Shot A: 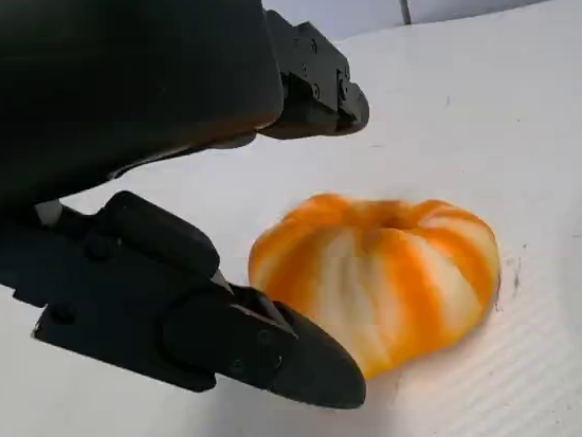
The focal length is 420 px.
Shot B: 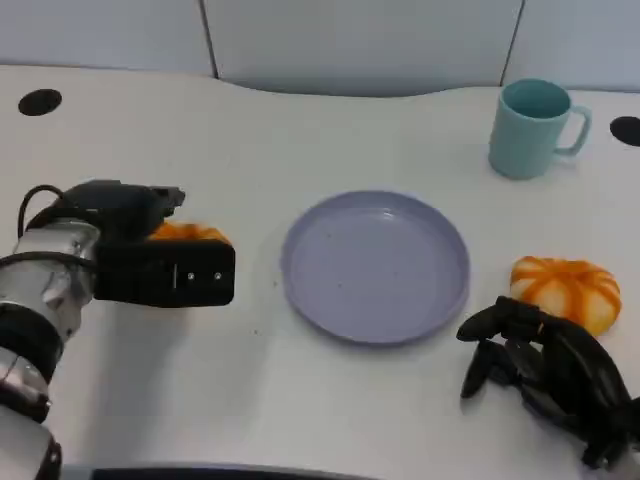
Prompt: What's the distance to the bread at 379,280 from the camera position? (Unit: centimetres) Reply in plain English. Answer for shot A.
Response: Its depth is about 15.4 centimeters.

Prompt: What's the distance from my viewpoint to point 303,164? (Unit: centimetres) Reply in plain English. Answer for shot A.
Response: Its depth is about 32.3 centimeters.

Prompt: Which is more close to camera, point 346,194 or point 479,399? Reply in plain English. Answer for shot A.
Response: Pretty sure it's point 479,399.

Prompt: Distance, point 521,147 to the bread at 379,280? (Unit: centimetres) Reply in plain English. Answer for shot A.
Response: About 15.9 centimeters.

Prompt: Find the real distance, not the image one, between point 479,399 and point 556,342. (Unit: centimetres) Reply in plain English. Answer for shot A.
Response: Just about 3.8 centimeters.

